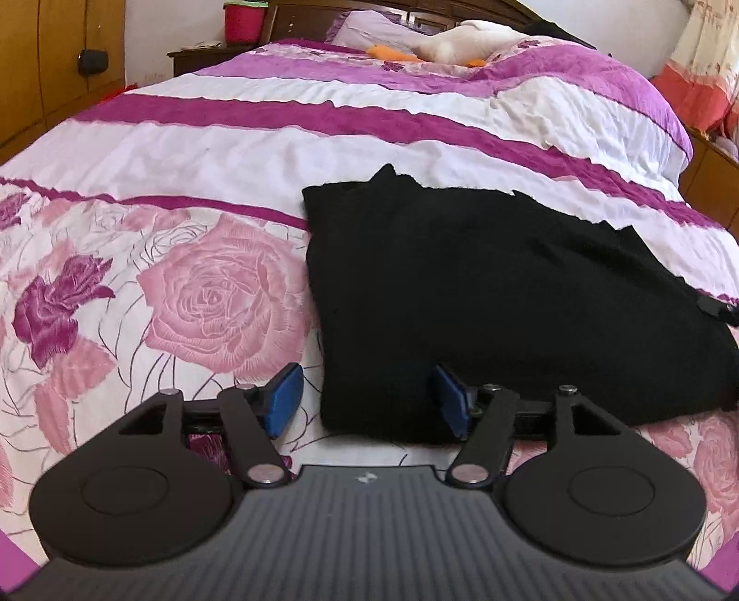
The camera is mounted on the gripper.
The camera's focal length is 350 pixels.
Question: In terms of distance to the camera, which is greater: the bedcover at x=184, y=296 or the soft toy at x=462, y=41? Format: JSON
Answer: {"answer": "soft toy"}

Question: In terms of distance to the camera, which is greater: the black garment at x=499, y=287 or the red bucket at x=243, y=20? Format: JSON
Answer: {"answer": "red bucket"}

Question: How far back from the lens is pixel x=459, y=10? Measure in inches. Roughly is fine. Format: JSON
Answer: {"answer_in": 57}

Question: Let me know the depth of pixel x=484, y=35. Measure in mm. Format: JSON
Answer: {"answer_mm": 1084}

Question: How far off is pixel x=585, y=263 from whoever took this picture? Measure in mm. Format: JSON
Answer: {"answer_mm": 245}

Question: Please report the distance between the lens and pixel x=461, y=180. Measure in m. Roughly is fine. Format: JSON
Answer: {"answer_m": 0.35}

